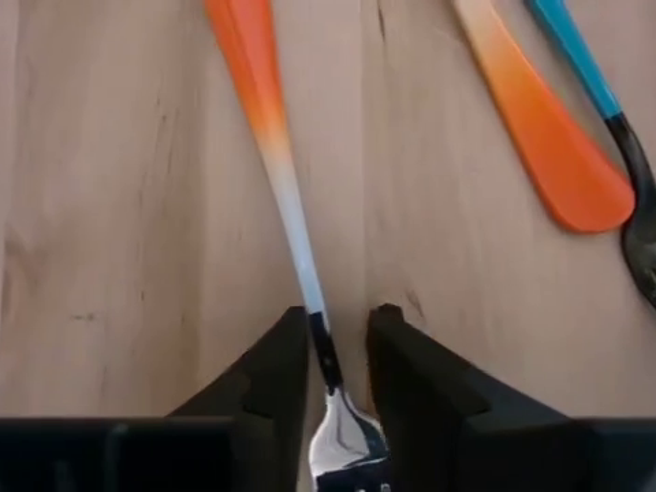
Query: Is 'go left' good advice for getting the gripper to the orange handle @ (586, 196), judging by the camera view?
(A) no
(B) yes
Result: A
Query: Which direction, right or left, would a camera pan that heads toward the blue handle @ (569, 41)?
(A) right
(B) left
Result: A
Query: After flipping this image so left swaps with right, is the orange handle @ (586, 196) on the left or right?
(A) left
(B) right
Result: A
